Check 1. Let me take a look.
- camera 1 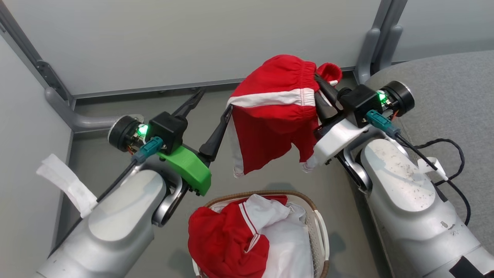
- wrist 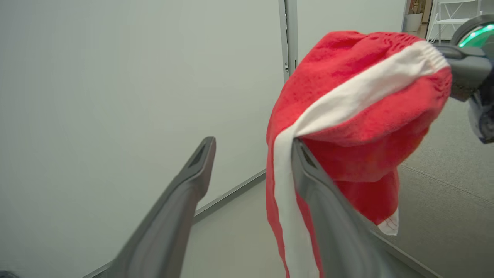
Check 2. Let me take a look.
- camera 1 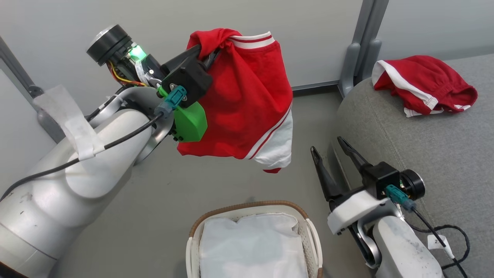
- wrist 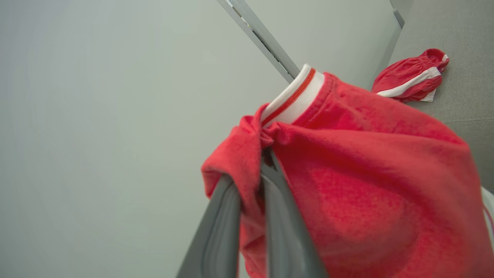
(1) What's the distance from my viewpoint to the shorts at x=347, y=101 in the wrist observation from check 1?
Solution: Roughly 4.0 inches
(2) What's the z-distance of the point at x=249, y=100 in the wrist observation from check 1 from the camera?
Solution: Roughly 26.1 inches
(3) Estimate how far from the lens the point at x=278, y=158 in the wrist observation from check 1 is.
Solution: Roughly 4.4 inches
